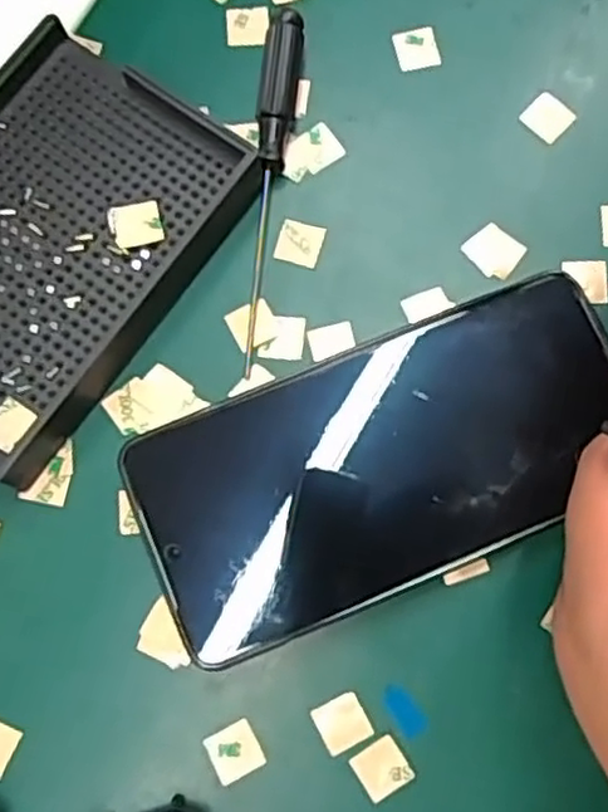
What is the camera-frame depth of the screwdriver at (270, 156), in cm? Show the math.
Edges: (293, 9), (245, 377)
Physical size parallel to the image plane: about 12.9 cm
Size in pixels = sqrt((293 - 245)^2 + (377 - 9)^2) = 371 px
Focal length: about 830 px
Distance from the camera = focal length * physical size / size in pixels = 830 * 12.9 / 371 = 28.9 cm
